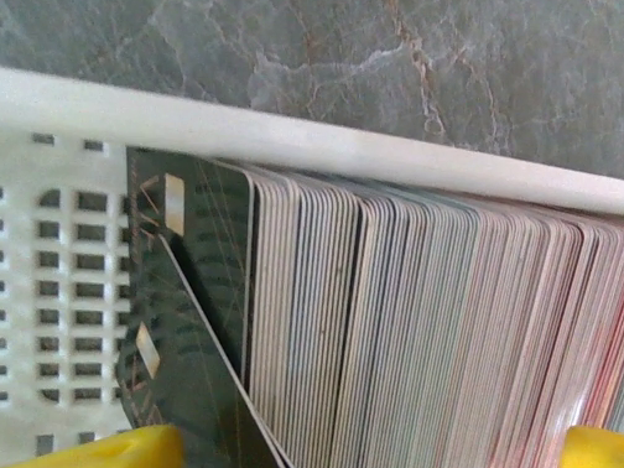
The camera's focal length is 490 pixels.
If you read the photo like a line of English text, does the white slotted basket located at (45, 284) come after or before the middle?
a. after b. before
b
Suppose a toy car drives from the credit cards located at (466, 370) straight to the photo's left side. Does it have to cross the middle of the photo?
a. yes b. no
a
